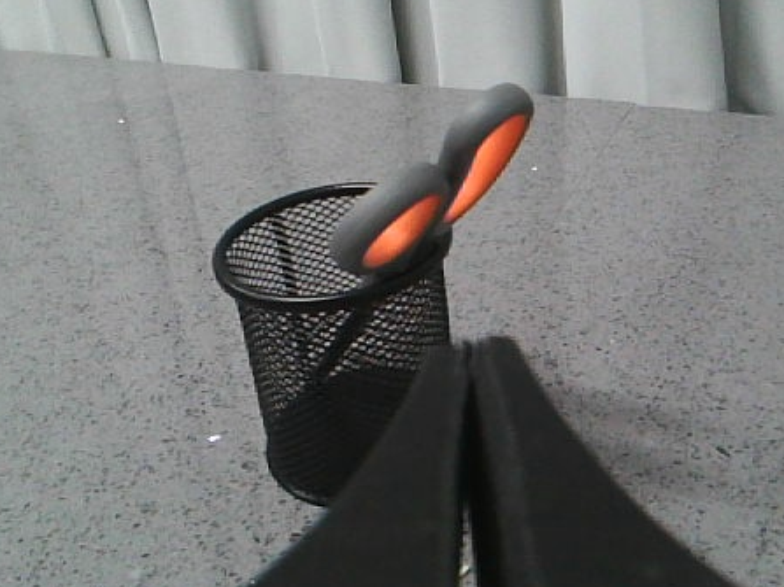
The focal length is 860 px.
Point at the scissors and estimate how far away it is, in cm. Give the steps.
Location: (411, 209)
Opposite edges: (344, 268), (531, 98)
Apparent span = sqrt((531 - 344)^2 + (268 - 98)^2) = 253 px
Physical span ≈ 7.3 cm
Depth = focal length * physical span / apparent span = 860 * 7.3 / 253 = 24.8 cm
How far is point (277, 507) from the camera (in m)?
0.331
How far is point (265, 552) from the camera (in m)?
0.313
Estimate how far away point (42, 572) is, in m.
0.312
